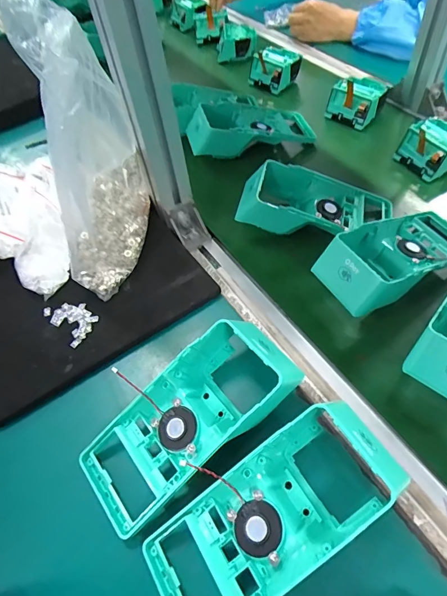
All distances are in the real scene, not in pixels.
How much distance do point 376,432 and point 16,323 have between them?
0.37 metres

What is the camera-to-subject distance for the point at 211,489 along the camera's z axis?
27.3 cm

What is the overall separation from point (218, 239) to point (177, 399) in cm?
22.8

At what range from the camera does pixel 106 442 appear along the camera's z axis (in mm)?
326

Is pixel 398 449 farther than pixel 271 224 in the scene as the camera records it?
No

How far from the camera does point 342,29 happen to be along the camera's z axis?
749 millimetres

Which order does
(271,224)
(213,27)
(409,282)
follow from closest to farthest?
(409,282), (271,224), (213,27)

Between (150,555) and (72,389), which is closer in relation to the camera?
(150,555)

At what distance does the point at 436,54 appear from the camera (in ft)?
1.74

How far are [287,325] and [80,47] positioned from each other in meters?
0.29

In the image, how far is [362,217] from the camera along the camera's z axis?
1.473 ft

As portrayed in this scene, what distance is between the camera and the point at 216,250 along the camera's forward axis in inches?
18.23

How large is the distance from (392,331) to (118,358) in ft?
0.92

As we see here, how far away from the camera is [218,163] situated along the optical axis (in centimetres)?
58.0

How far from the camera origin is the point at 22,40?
1.084ft

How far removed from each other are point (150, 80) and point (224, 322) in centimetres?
23.1

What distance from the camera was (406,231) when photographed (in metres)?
0.43

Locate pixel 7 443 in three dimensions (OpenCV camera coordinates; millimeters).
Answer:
(-201, 136, 354)

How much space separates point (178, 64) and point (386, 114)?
0.51m

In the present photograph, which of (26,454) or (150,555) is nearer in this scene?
(150,555)

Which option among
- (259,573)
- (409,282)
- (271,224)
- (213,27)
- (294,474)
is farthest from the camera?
(213,27)

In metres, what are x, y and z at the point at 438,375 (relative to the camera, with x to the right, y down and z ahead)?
(0.184, 0.066, 0.308)

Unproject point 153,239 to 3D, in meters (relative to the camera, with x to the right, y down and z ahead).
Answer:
(-0.085, -0.070, 0.459)
